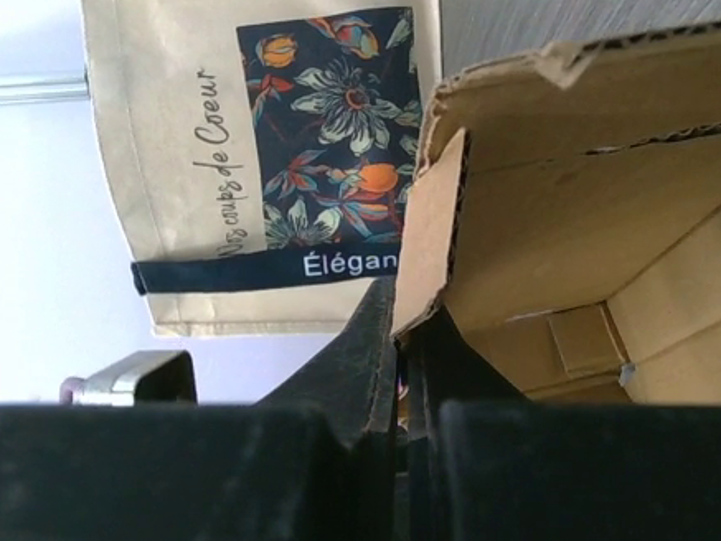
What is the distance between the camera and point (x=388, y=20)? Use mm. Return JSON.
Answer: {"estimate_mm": 466}
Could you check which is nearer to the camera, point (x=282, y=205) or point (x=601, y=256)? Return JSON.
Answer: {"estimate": "point (x=601, y=256)"}
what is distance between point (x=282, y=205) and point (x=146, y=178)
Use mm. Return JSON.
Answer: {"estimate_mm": 103}
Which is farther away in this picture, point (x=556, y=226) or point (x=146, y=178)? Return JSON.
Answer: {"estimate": "point (x=146, y=178)"}
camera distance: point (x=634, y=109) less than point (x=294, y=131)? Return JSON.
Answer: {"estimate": true}
